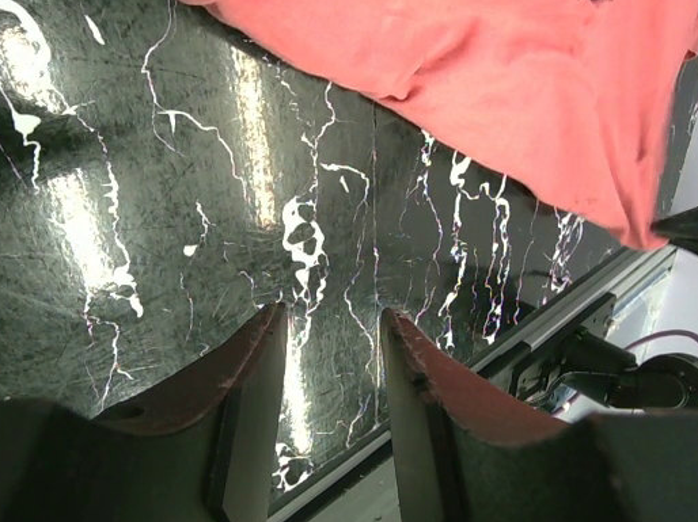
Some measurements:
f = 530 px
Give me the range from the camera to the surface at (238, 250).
About 0.252 meters from the camera.
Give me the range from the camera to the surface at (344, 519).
About 0.410 meters from the camera.
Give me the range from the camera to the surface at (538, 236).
About 0.458 meters from the camera.
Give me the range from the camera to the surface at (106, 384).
About 0.232 meters from the camera.
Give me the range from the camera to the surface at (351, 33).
About 0.224 meters from the camera.
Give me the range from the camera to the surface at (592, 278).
About 0.585 meters from the camera.
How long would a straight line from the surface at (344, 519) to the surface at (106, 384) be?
Looks like 0.252 meters.
